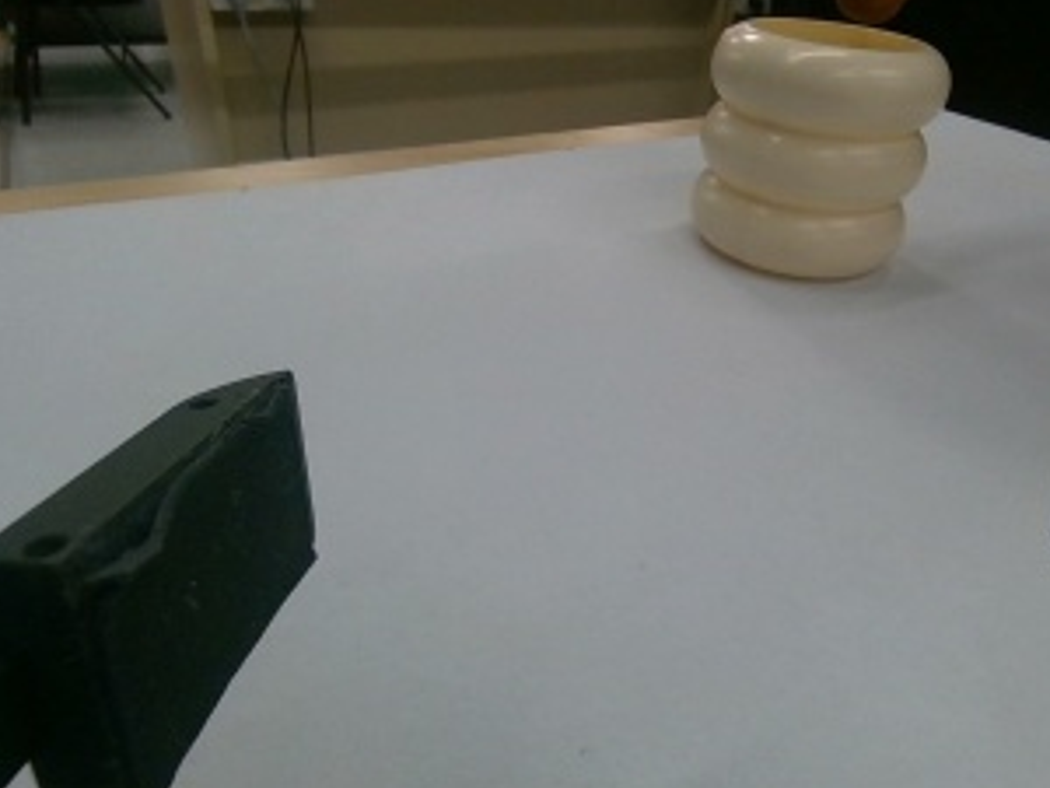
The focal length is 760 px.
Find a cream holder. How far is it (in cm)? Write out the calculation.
Location: (820, 152)
Edge pixels: (700, 131), (921, 166)
Size in the image = sqrt((921 - 700)^2 + (166 - 131)^2) = 224 px
Actual size: about 9.8 cm
Depth = focal length * actual size / size in the image = 760 * 9.8 / 224 = 33.3 cm
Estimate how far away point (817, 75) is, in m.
0.305
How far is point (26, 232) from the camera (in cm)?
33.4
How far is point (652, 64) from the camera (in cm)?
173.6
